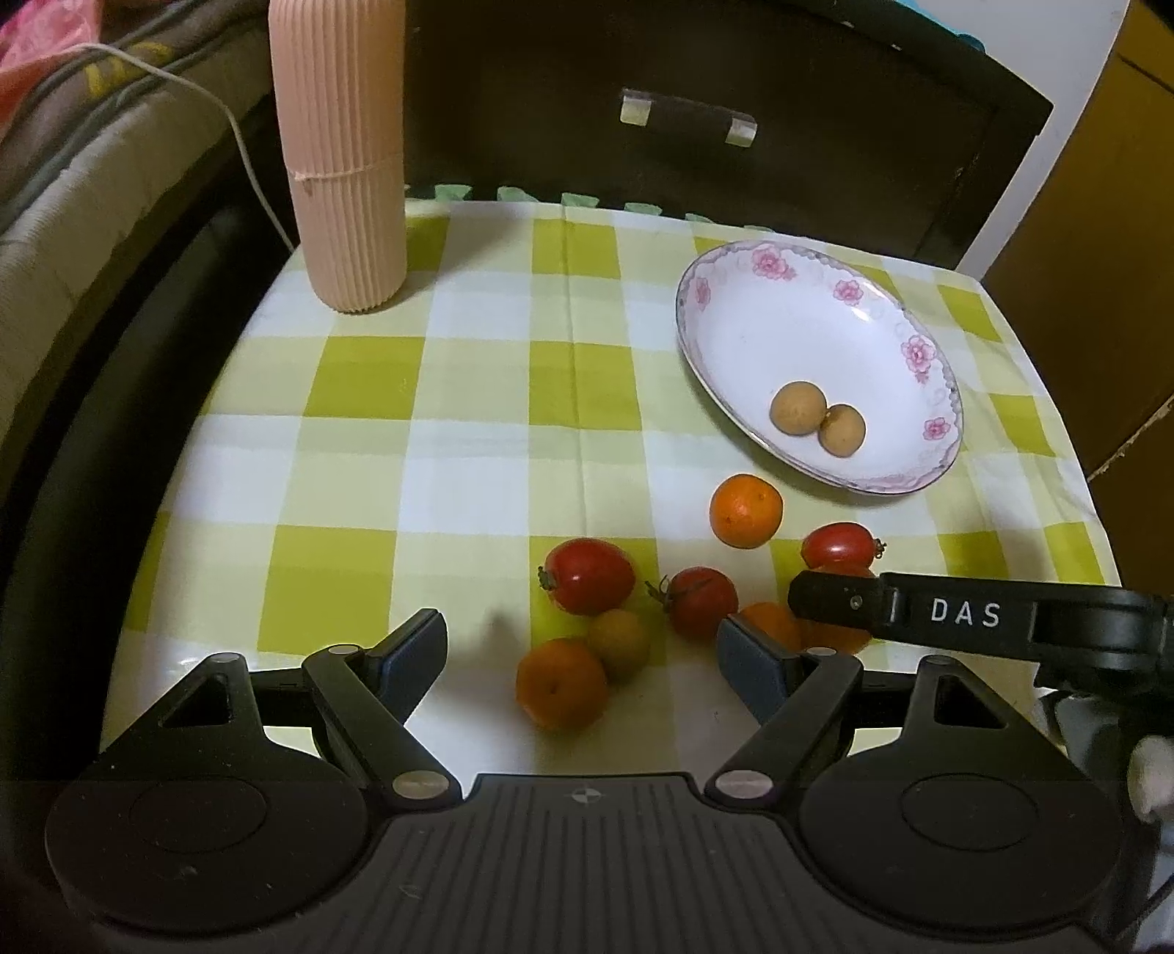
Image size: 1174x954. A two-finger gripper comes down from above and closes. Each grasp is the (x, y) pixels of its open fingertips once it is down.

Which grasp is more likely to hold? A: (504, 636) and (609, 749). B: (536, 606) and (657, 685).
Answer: A

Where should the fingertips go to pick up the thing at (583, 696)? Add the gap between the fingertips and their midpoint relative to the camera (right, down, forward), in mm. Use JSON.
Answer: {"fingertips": [[501, 643], [617, 738]], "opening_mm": 56, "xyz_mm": [-10, 72, 194]}

